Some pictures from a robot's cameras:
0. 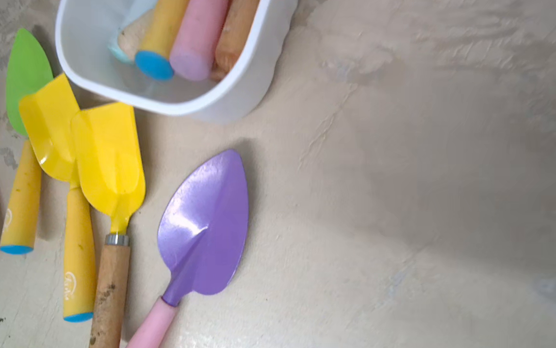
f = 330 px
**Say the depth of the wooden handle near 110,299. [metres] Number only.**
0.235

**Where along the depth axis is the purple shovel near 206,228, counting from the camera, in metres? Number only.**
0.242

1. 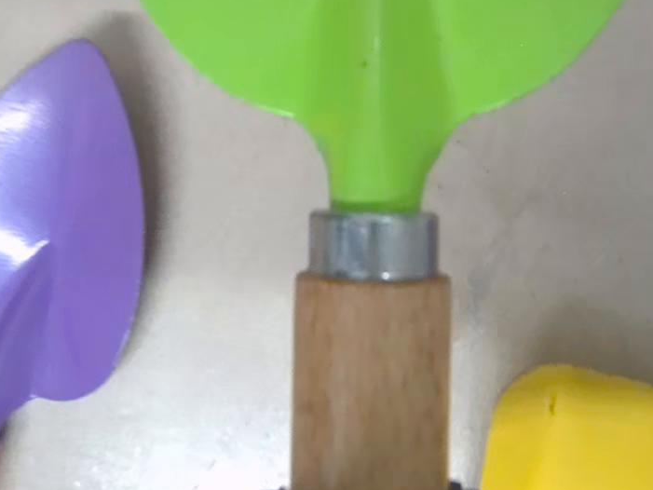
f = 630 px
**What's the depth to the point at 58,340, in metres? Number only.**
0.201

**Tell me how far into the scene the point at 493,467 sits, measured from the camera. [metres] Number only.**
0.164

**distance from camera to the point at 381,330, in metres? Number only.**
0.081

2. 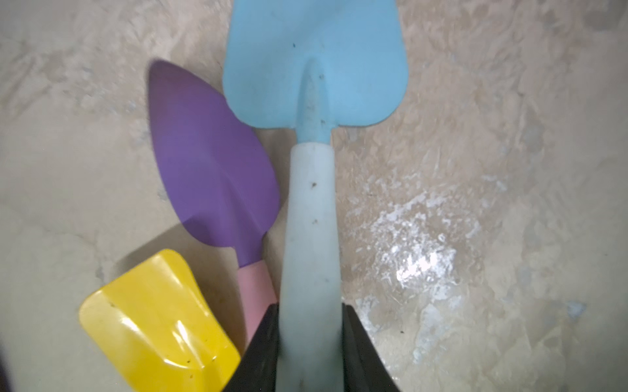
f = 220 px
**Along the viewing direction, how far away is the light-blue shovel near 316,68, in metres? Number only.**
0.107

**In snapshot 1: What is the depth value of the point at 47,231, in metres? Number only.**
0.199

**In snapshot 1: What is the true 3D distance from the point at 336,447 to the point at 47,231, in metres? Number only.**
0.148

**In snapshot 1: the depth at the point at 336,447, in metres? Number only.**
0.082

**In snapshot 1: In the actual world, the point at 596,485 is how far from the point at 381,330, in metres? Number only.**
0.117

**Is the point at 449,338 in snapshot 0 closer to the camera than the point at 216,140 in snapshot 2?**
nope

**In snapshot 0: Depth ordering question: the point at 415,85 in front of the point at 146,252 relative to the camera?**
yep

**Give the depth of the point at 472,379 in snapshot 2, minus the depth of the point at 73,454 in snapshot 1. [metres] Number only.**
-0.086

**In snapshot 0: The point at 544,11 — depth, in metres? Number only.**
0.209

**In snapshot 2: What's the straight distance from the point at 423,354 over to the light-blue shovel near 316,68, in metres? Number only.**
0.157

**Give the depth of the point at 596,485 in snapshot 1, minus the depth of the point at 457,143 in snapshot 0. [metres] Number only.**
-0.044

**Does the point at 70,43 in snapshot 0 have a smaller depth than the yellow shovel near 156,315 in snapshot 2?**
nope

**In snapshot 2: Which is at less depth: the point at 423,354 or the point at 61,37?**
point at 423,354

